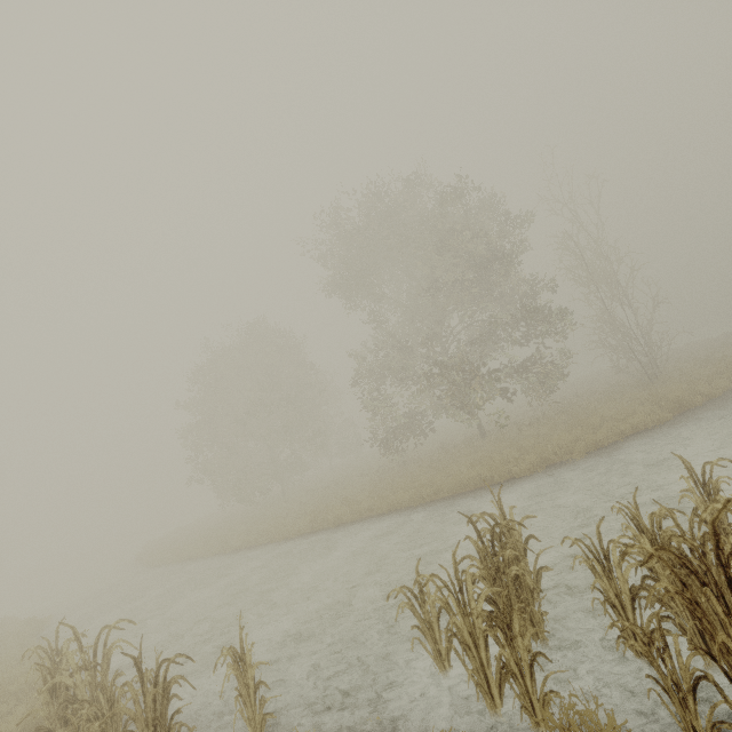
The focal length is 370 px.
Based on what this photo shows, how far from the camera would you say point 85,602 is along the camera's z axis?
19.8 meters

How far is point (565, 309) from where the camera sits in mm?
16938

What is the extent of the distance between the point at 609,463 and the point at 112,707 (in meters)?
12.3

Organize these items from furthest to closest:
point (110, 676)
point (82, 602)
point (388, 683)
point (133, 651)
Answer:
1. point (82, 602)
2. point (133, 651)
3. point (110, 676)
4. point (388, 683)

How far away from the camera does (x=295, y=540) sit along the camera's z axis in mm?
15828

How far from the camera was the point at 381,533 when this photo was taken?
12.4m

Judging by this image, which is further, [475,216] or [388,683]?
[475,216]

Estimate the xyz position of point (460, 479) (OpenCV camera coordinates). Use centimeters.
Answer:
(371, 447, 1439)

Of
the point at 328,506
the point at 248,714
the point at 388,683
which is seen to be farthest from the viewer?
the point at 328,506

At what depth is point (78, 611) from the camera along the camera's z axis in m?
17.9

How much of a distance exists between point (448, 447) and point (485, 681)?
718 inches

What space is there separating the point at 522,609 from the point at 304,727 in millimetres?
3282

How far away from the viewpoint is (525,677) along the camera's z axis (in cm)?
366

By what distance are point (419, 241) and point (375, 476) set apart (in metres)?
14.1

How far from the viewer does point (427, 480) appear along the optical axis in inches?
640

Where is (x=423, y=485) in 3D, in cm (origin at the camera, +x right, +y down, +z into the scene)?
(237, 491, 1503)

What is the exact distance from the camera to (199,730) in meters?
5.56

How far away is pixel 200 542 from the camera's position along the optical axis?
22281mm

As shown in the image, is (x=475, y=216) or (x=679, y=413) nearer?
(x=679, y=413)

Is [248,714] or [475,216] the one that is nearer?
[248,714]
